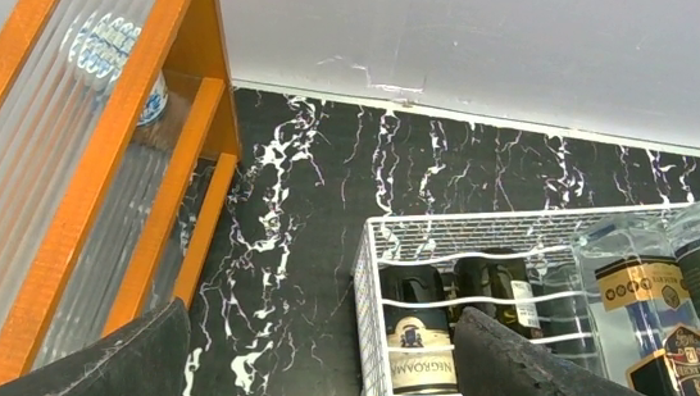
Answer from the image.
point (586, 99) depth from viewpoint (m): 0.70
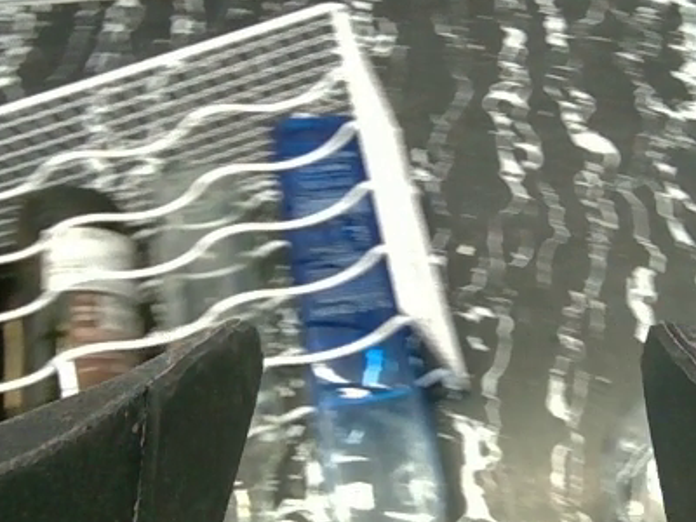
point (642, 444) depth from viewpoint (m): 0.43
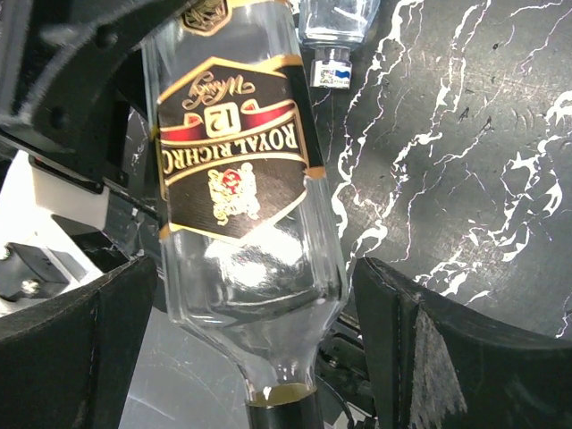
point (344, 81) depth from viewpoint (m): 0.32
